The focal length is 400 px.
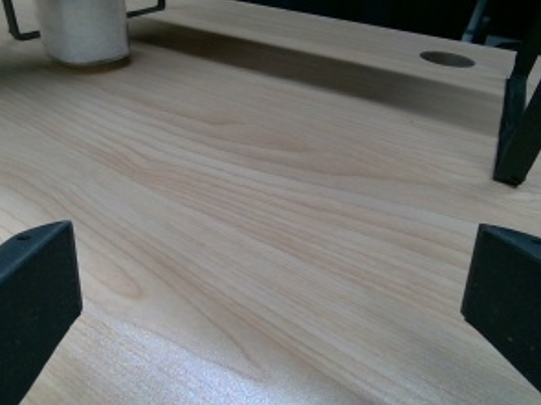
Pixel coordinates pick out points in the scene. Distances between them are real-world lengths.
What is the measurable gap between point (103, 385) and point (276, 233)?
111mm

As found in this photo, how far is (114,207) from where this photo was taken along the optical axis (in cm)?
21.8

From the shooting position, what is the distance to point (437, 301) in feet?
0.61

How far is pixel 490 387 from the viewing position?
0.509 feet

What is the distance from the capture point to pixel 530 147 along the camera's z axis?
262mm

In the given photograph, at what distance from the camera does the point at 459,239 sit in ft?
0.74

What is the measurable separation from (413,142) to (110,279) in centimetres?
24.7

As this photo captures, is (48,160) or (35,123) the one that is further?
(35,123)

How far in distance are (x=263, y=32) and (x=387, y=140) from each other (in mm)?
335

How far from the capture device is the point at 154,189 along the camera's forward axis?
0.774ft

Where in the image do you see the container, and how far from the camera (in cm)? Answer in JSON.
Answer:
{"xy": [79, 21], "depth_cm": 36.3}

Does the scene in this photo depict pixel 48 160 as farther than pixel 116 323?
Yes

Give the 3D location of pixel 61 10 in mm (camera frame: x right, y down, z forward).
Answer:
(-195, -180, 355)

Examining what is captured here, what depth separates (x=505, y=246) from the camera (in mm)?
89

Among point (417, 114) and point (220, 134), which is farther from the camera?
point (417, 114)

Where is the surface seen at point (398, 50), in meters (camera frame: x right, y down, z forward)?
(0.168, -0.201, 0.543)

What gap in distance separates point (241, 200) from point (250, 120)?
11.3 centimetres

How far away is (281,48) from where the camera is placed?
1.668ft
